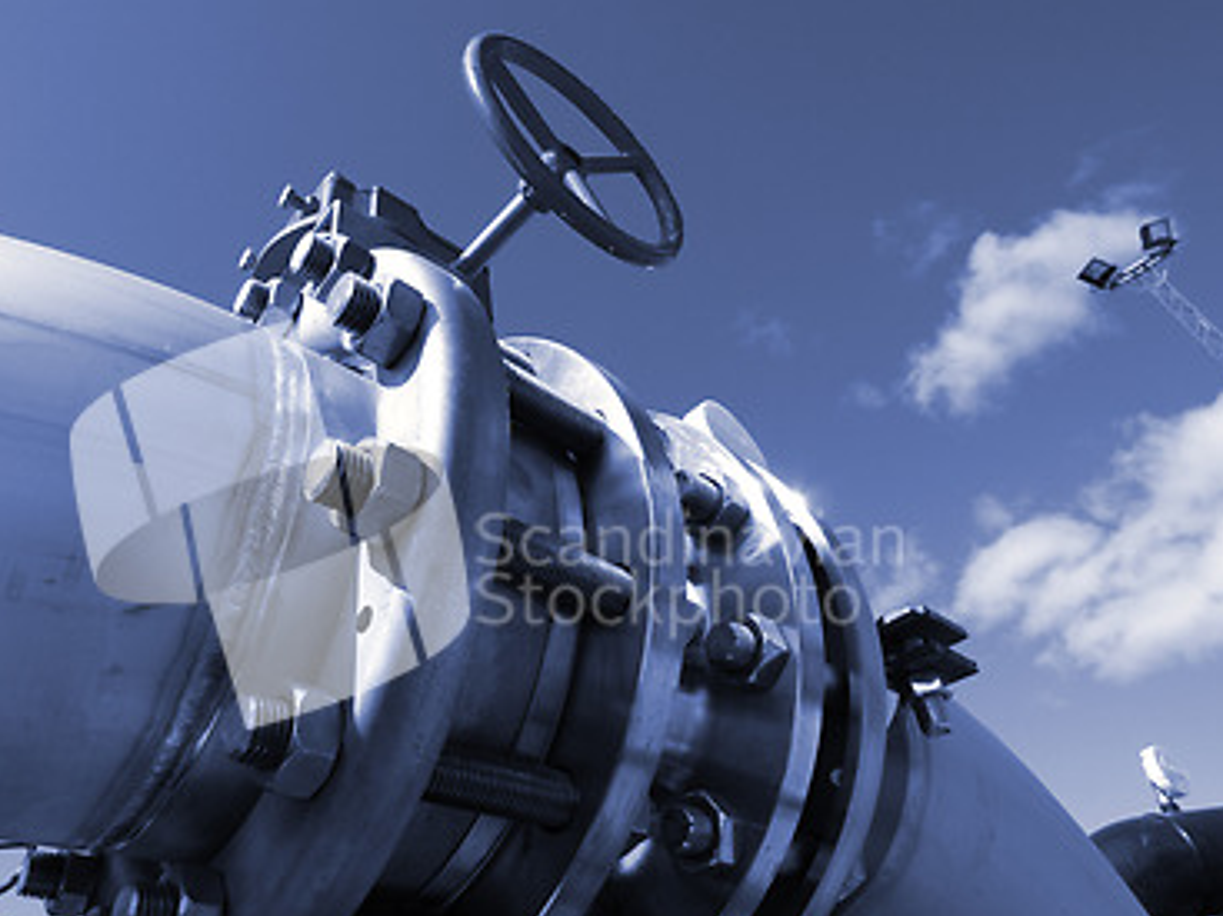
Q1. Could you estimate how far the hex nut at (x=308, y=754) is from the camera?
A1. Estimated at 75.2 centimetres.

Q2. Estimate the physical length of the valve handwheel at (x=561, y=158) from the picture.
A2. 31.5 centimetres end to end.

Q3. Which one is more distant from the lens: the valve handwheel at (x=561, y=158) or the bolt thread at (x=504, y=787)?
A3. The valve handwheel is the more distant one.

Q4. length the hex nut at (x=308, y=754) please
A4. 6.1 centimetres.

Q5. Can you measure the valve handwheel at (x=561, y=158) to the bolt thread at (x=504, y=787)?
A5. 78.1 centimetres

